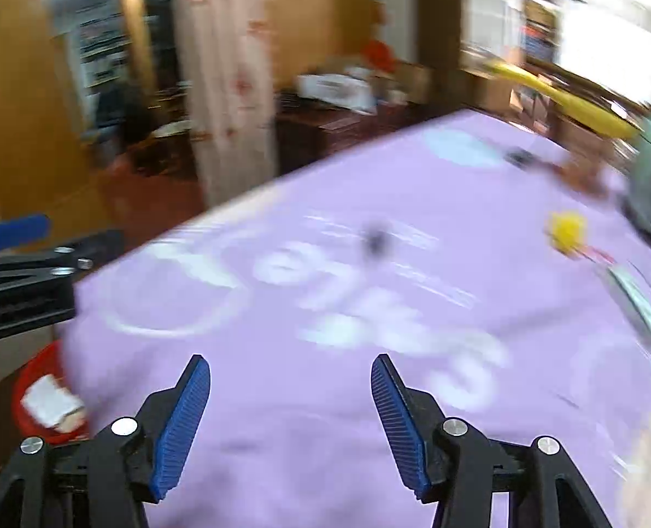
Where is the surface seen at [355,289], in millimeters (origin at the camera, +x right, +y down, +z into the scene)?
(28, 23, 309)

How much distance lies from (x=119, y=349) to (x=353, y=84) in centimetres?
186.6

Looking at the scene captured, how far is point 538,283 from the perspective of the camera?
310mm

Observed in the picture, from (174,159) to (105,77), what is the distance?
2055 mm

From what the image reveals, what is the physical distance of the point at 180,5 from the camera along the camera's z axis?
1174mm

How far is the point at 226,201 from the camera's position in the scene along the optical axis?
1.946 m

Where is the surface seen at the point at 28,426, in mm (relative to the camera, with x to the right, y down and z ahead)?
(-483, 268, 340)

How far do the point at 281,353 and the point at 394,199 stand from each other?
259 mm

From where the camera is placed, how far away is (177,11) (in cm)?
120.8

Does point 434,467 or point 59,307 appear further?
point 59,307

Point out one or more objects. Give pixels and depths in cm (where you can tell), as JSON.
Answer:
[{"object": "red basket", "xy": [39, 397], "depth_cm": 39.9}, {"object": "small yellow scrap", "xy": [567, 230], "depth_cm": 33.7}, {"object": "flat pale wrapper", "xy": [635, 301]}]

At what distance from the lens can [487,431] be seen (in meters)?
0.199

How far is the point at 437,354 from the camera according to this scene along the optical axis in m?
0.253

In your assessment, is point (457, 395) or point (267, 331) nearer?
point (457, 395)

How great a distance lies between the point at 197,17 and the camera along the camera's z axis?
3.976 feet

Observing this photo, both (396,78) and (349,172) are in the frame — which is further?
(396,78)

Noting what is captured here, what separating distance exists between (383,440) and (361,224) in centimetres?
24.4

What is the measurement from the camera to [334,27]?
6.030ft
